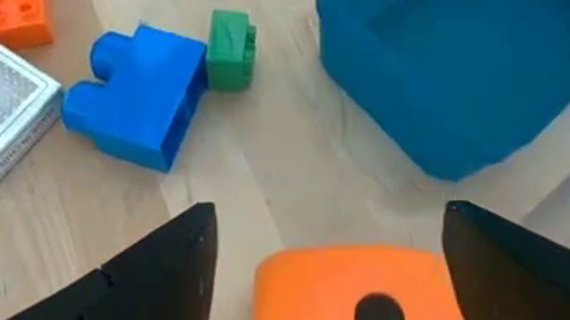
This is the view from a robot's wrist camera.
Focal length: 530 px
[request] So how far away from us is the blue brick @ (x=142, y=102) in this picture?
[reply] 25.0 centimetres
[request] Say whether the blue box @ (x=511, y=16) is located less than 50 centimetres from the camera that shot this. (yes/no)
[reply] yes
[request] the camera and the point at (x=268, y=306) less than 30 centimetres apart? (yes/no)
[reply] yes
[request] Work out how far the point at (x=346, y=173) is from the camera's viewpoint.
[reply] 27.9 centimetres
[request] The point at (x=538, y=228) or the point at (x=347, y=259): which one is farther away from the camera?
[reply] the point at (x=538, y=228)
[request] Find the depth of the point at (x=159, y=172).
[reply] 27.1 centimetres
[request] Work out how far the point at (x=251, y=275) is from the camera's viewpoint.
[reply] 25.5 centimetres
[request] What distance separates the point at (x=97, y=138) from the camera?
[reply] 25.5 centimetres
